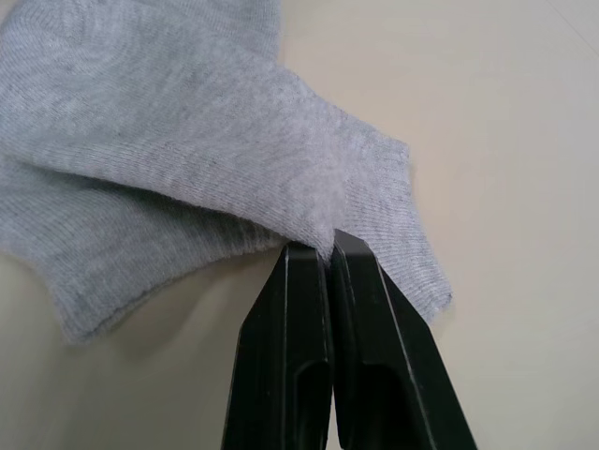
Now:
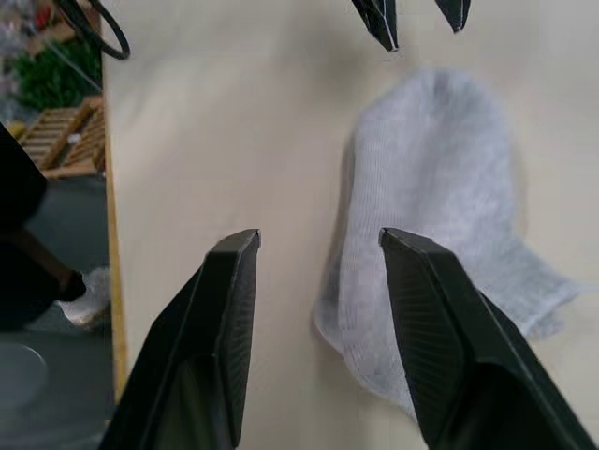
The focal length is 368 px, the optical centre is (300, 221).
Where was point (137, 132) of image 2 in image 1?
out of view
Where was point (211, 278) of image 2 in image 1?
on the gripper
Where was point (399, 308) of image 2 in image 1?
on the gripper
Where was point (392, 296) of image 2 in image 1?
on the gripper
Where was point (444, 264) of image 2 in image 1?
on the gripper
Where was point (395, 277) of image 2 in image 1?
on the gripper
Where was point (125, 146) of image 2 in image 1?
out of view
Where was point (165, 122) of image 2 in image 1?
out of view
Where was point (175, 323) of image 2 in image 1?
on the gripper
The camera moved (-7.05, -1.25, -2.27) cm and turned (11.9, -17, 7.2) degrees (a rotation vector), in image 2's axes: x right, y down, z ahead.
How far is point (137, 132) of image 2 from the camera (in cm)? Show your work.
In image 1: out of view, so can't triangulate
Depth ≈ 26.6 cm
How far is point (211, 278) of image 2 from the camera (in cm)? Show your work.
In image 1: it moves with the camera, so can't triangulate
Depth ≈ 7.0 cm
